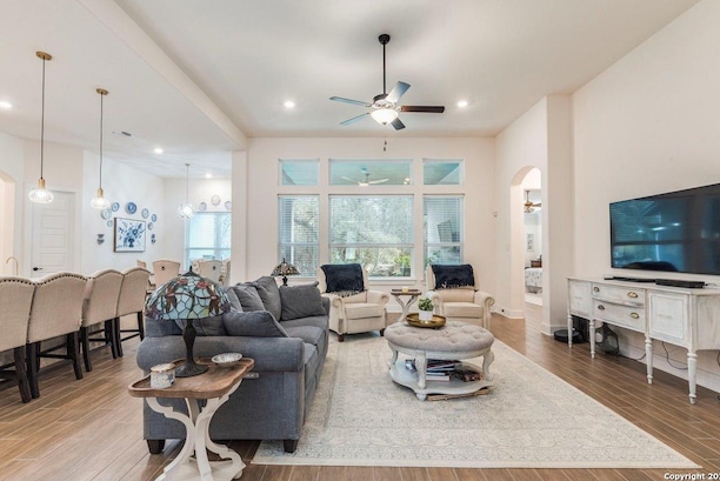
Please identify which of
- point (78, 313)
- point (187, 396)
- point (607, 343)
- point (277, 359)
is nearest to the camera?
point (187, 396)

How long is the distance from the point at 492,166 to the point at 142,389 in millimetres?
6419

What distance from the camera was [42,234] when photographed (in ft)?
19.4

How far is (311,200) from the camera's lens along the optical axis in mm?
6526

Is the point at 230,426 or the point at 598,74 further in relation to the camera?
the point at 598,74

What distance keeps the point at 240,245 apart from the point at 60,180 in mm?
3363

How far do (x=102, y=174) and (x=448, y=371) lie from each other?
24.4ft

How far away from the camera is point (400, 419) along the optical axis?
2471 millimetres

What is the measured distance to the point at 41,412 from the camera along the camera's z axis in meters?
2.59

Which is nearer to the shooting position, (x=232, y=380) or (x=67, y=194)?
(x=232, y=380)

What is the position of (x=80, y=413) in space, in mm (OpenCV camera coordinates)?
(-2152, 1331, 2584)

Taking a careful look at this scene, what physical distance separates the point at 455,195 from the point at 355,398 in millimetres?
4708

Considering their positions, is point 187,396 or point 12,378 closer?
point 187,396

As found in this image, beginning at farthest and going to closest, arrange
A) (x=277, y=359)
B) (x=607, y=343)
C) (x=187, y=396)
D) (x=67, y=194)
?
(x=67, y=194)
(x=607, y=343)
(x=277, y=359)
(x=187, y=396)

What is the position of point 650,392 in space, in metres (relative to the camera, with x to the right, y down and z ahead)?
(2.47, 1.29, 2.95)

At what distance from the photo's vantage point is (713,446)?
2.14 meters

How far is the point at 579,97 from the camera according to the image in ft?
15.4

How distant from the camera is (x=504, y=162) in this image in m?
6.17

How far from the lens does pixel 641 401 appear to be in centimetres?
277

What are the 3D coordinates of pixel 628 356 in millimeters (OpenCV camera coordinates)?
(3029, 1315, 3901)

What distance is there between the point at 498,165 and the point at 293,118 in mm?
3806

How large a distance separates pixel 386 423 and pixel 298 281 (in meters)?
4.28

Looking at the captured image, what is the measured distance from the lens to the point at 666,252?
132 inches
